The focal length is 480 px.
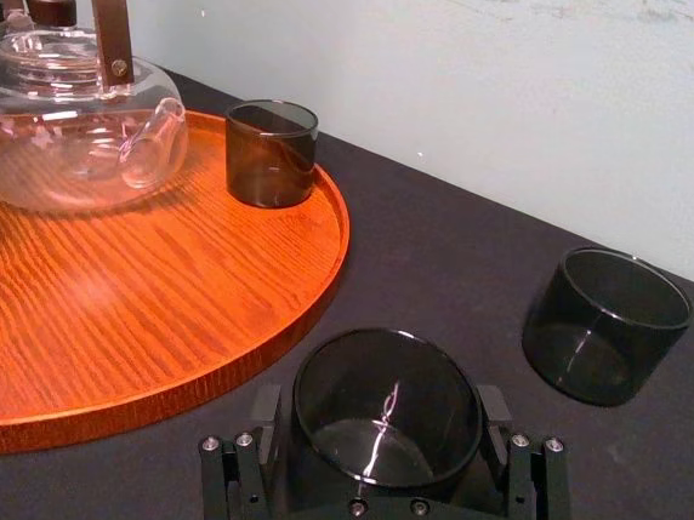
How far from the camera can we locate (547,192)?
41.3 cm

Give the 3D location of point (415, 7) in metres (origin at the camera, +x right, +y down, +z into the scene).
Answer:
(0.059, -0.219, 0.408)

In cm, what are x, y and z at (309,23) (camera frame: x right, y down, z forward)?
(-3.7, -23.6, 47.3)

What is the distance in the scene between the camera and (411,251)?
349 millimetres

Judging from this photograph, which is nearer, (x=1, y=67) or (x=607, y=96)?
(x=1, y=67)

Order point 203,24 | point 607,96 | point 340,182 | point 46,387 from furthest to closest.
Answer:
point 203,24
point 340,182
point 607,96
point 46,387

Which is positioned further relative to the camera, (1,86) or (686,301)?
(1,86)

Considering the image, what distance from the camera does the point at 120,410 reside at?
0.648 ft

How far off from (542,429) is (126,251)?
0.259 m

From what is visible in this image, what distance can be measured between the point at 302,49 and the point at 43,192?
298mm

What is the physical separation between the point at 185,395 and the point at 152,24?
55.5cm

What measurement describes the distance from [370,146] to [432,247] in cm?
18.0

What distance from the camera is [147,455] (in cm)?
19.7

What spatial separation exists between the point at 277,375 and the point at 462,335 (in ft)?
0.370

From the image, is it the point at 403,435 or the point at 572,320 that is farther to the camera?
the point at 572,320

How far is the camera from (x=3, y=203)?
32.1cm

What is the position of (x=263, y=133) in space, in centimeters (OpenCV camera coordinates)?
(-5.7, -8.7, 32.8)

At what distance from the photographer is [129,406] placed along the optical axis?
198 mm

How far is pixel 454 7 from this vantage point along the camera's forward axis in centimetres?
39.0

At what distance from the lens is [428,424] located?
0.619 ft

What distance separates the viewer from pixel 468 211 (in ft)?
1.349

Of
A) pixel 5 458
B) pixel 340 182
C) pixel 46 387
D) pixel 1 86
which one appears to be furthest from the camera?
pixel 340 182

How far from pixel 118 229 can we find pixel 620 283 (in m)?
0.315
